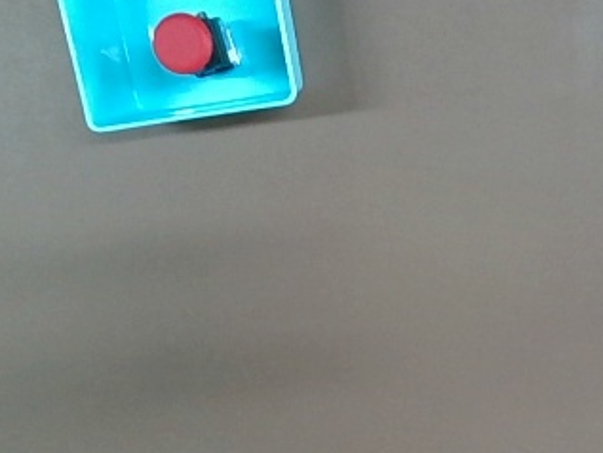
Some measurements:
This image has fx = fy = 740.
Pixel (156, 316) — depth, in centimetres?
62.4 cm
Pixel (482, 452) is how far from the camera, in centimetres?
60.0 cm
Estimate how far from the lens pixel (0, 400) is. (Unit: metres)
0.662 m
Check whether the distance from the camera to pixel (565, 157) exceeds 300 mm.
yes
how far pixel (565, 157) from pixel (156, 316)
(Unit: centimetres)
35.1 cm
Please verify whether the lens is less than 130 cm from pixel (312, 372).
yes
